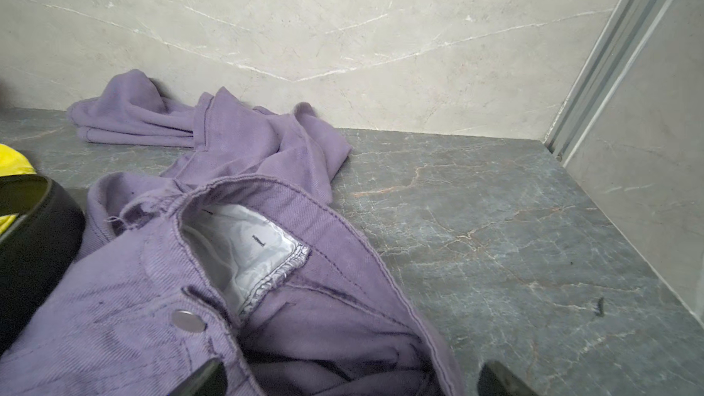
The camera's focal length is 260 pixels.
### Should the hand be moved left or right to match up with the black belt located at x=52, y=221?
Left

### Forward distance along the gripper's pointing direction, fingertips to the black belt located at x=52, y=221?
105 mm

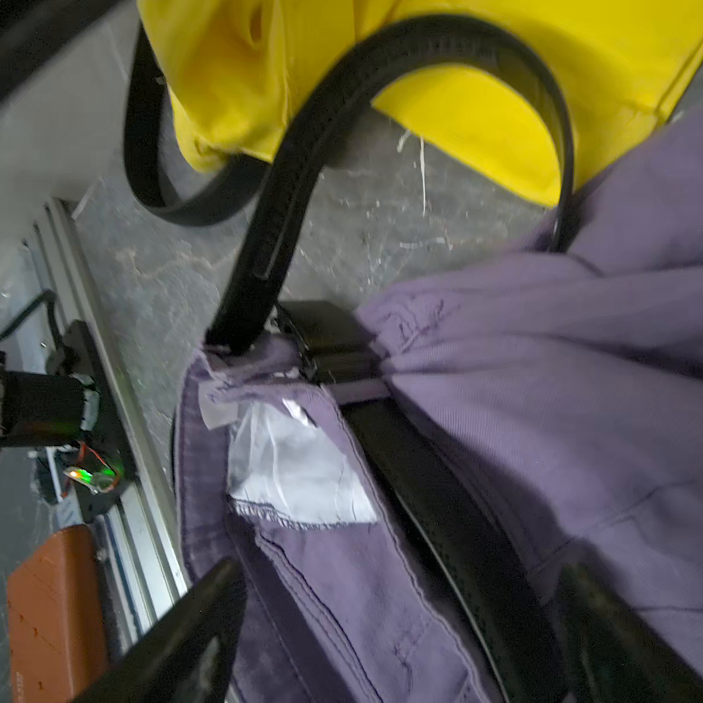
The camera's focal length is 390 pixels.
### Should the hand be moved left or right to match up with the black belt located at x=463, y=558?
Right

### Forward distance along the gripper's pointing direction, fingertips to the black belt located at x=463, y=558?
32 mm

